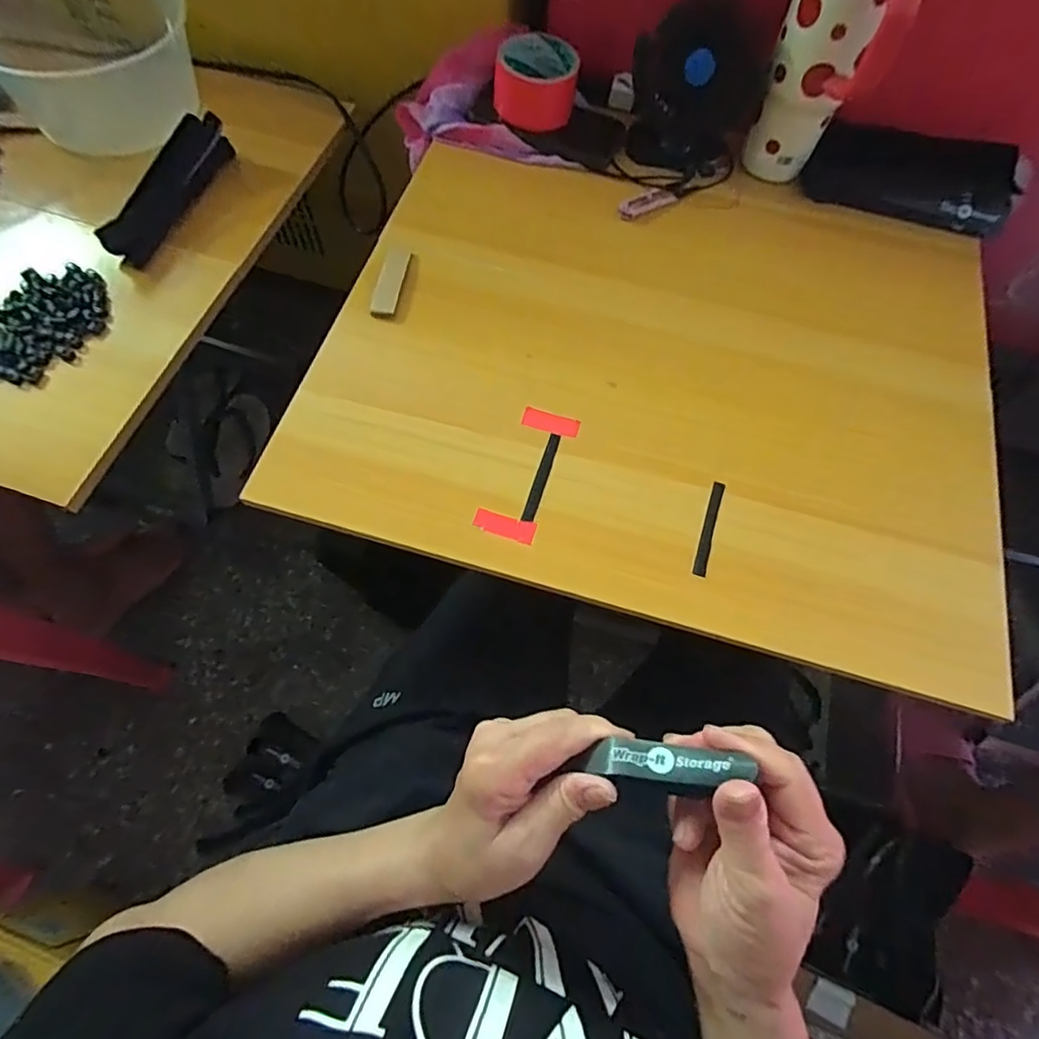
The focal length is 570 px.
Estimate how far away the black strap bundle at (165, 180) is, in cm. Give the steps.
Edges: (221, 121), (111, 255)
Actual size ≈ 18.9 cm
Size in pixels = √((221 - 111)² + (255 - 121)²) = 173 px
Depth = focal length · actual size / size in pixels = 570 · 18.9 / 173 = 62.3 cm
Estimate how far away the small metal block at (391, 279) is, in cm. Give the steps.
Edges: (400, 249), (379, 318)
Actual size ≈ 6.8 cm
Size in pixels = √((400 - 379)² + (318 - 249)²) = 72 px
Depth = focal length · actual size / size in pixels = 570 · 6.8 / 72 = 53.8 cm
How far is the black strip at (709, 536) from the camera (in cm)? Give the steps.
Edges: (718, 482), (698, 576)
Actual size ≈ 7.7 cm
Size in pixels = √((718 - 698)² + (576 - 482)²) = 96 px
Depth = focal length · actual size / size in pixels = 570 · 7.7 / 96 = 45.7 cm
